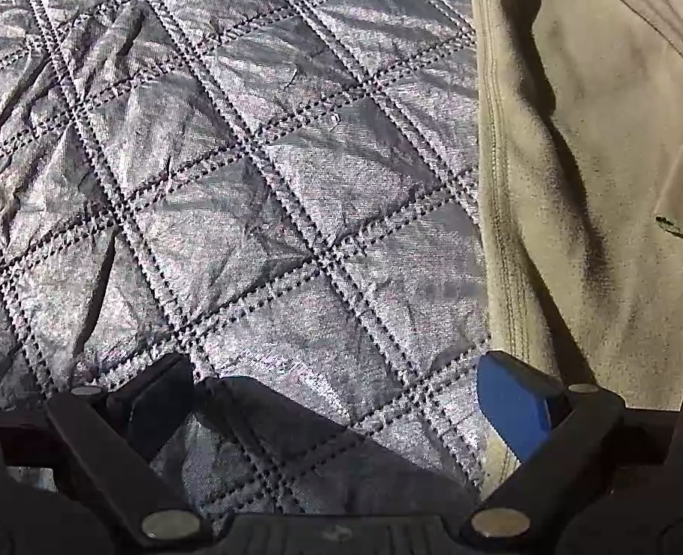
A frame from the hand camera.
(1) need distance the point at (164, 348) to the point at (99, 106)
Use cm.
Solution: approximately 13.6 cm
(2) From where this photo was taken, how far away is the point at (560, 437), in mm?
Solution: approximately 83 mm
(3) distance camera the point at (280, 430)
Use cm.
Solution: approximately 21.8 cm
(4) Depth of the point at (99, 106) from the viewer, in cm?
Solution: approximately 26.4 cm
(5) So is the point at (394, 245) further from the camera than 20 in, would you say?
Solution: no
